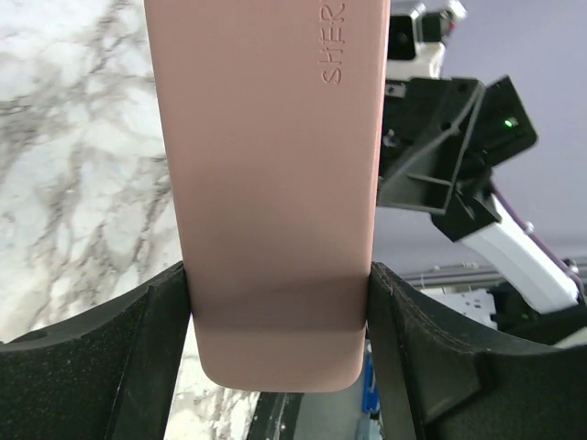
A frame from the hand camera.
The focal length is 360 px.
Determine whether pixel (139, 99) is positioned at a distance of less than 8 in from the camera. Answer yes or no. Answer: no
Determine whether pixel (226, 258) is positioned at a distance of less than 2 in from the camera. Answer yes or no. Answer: no
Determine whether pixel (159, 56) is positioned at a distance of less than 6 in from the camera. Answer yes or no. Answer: yes
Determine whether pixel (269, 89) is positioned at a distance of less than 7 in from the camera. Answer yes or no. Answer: yes
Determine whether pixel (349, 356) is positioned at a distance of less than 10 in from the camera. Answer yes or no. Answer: yes
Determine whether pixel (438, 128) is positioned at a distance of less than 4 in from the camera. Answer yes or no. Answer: no
